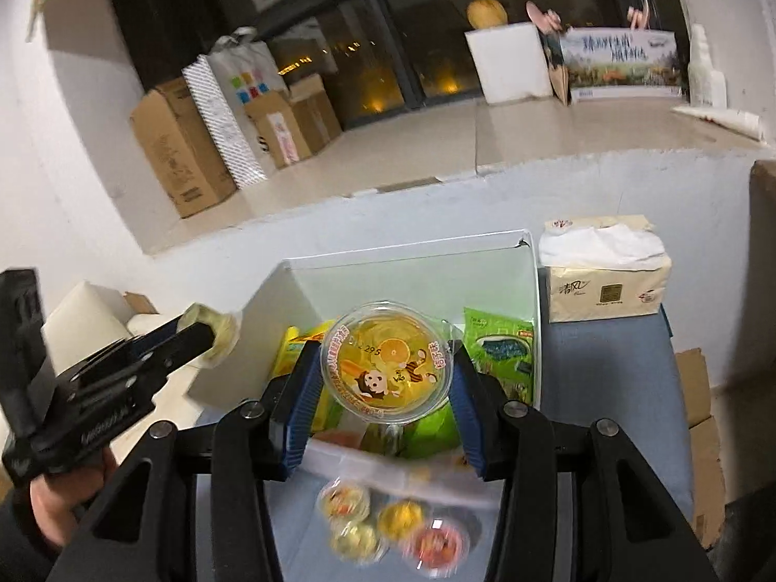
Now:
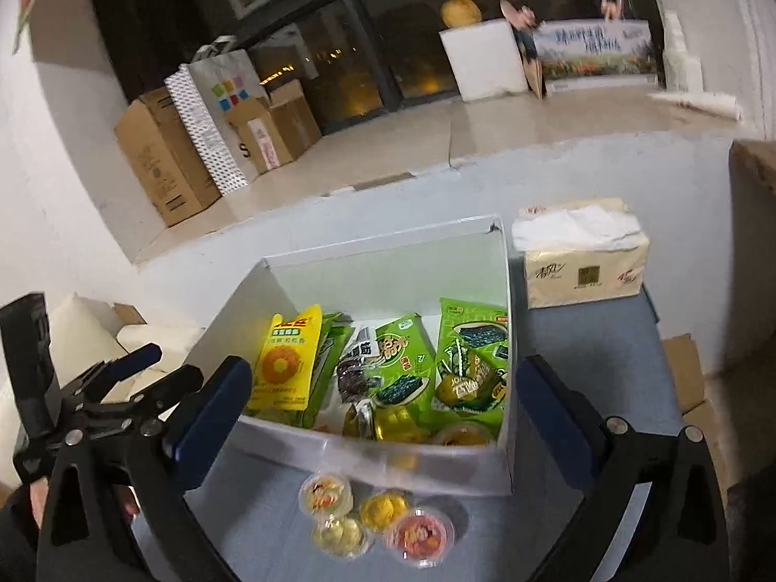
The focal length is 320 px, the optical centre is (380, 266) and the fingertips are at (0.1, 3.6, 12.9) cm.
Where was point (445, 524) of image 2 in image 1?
[461, 536]
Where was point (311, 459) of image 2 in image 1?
[330, 467]
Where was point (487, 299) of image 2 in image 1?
[511, 312]
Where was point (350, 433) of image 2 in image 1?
[371, 442]
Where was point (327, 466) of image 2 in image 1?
[346, 474]
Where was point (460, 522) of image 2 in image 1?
[474, 533]
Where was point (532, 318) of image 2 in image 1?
[553, 332]
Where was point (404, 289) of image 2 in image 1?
[428, 298]
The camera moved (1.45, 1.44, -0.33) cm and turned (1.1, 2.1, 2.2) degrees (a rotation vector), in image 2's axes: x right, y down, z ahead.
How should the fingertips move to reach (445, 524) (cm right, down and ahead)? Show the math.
Same point in image 1: (461, 536)
Lens distortion: too large to triangulate
Depth by eye: about 16.3 cm
Right of the camera: about 4.4 cm
Down from the camera: about 17.6 cm
From the fingertips = (right, down, depth) - fingertips = (4.4, 17.6, 16.3) - (0.1, 3.6, 12.9) = (4.3, 14.0, 3.4) cm
Between the fingers? no
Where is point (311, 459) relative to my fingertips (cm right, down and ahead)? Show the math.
Same point in image 1: (330, 467)
Lens distortion: too large to triangulate
Depth by eye: about 21.1 cm
Right of the camera: about -5.3 cm
Down from the camera: about 14.9 cm
From the fingertips = (right, down, depth) - fingertips = (-5.3, 14.9, 21.1) - (0.1, 3.6, 12.9) = (-5.4, 11.3, 8.2) cm
Between the fingers? no
